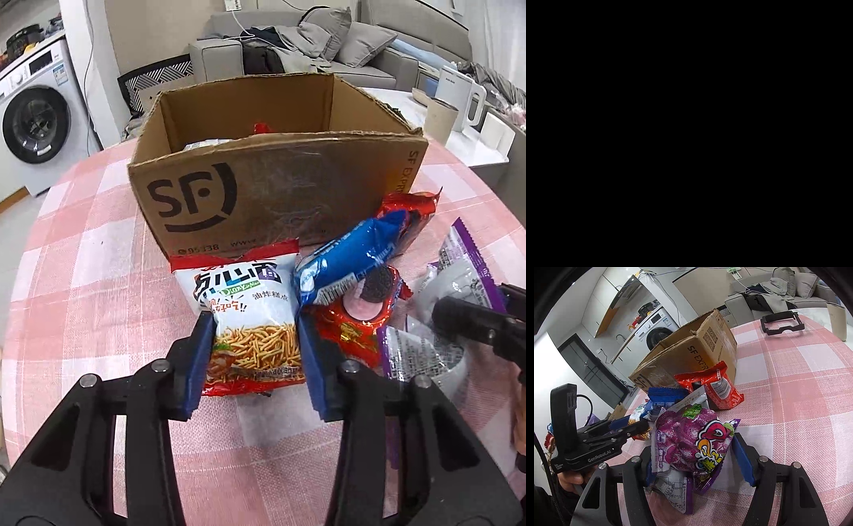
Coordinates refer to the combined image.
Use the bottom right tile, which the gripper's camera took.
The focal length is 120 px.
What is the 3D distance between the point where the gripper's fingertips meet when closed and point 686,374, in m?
0.081

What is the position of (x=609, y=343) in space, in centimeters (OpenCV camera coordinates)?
(-220.3, -150.8, 212.3)

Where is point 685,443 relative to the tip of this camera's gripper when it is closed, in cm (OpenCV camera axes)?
(-1.2, -0.8, -4.2)

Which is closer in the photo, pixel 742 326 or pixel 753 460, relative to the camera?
pixel 753 460

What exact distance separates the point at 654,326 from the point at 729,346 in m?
1.682

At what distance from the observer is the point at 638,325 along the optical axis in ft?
5.150

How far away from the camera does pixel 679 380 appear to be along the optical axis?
15.9 centimetres

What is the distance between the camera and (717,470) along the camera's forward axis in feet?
0.321

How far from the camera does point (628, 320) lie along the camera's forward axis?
5.790 feet

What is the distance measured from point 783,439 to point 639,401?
0.462 metres

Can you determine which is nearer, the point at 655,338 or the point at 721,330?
the point at 721,330

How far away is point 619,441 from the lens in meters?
0.129

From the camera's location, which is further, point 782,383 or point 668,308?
point 668,308

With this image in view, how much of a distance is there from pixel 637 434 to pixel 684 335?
0.902ft

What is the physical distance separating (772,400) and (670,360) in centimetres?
15.6

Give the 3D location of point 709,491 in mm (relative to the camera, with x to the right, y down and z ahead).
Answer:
(12, 101, 116)

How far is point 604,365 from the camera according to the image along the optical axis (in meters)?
2.112

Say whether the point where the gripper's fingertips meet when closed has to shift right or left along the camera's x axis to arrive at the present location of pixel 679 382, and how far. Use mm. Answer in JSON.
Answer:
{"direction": "left", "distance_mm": 27}

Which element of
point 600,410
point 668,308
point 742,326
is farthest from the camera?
point 600,410

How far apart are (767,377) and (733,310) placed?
120.8cm

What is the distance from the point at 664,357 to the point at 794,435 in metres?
0.201

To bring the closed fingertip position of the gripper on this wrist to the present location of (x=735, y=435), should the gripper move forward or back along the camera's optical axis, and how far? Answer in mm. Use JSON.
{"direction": "back", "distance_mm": 24}

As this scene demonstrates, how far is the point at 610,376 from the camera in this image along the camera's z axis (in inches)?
88.97

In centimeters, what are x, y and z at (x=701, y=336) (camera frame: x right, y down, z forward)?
(0.3, -8.5, 13.5)

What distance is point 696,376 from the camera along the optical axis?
0.151 m

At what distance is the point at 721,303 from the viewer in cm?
148.3

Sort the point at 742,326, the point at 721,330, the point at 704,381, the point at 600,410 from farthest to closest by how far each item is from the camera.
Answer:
the point at 600,410, the point at 742,326, the point at 721,330, the point at 704,381
